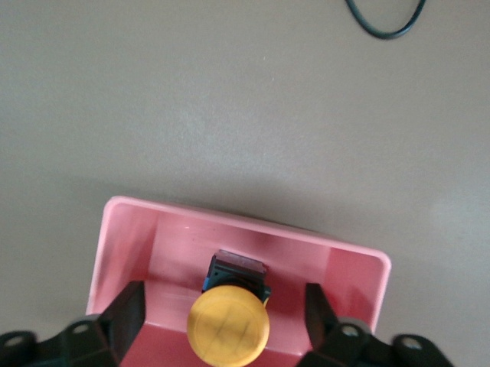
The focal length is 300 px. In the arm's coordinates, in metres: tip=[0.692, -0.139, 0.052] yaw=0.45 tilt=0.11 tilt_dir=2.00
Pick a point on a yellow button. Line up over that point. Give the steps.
Yellow button: pixel (229, 329)
Going straight down, the gripper lands at: (227, 292)
Gap right in the image ≈ 0.001 m
Gap up in the image ≈ -0.008 m
Image right, in the arm's axes = (cos(yaw), sin(yaw)) = (cos(0.45), sin(0.45)) = (0.900, 0.435)
Image up, in the arm's axes = (-sin(yaw), cos(yaw)) = (-0.435, 0.900)
Move = gap right × image right + gap up × image up = 0.001 × (0.900, 0.435) + (-0.008) × (-0.435, 0.900) = (0.004, -0.007) m
Goal = tip + move = (0.692, -0.139) + (0.004, -0.007) = (0.696, -0.146) m
Distance to move = √(0.004² + (-0.007)²) = 0.008 m
Already lined up (within 0.02 m)? 0.008 < 0.02, so yes
